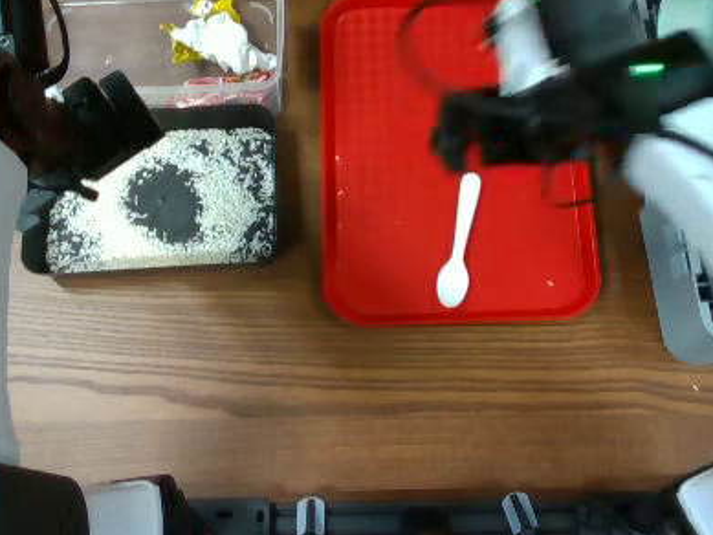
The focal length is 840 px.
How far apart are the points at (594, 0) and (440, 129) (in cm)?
20.0
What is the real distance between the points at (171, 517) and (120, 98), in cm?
34.9
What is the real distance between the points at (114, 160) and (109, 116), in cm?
3.4
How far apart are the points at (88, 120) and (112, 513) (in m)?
0.29
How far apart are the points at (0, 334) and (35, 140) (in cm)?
14.7
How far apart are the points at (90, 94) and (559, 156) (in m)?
0.38
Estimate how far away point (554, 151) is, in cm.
65.0
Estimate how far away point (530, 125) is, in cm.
64.2
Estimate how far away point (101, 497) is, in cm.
58.0
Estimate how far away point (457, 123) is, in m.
0.66
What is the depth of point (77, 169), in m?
0.64
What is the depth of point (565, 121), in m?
0.60
